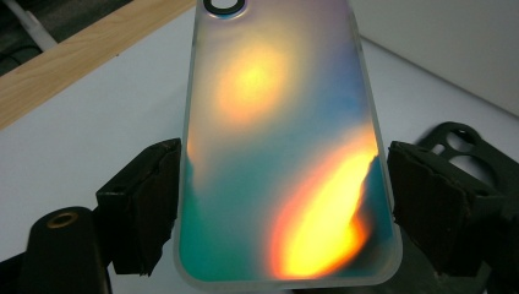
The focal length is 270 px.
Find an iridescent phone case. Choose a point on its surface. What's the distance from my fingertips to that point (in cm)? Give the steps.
Where the fingertips would meet: at (283, 152), depth ≈ 11.2 cm
Iridescent phone case: at (285, 227), depth ≈ 8.1 cm
Ahead = object depth - fingertip depth = 8.1 - 11.2 = -3.1 cm
Right of the fingertips ≈ -0.2 cm
Down from the fingertips ≈ 2.2 cm
Straight-line distance = sqrt(ahead^2 + right^2 + down^2) = sqrt((-3.1)^2 + (-0.2)^2 + 2.2^2) = 3.8 cm
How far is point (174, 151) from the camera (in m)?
0.084
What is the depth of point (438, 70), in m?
0.213
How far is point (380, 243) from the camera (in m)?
0.079
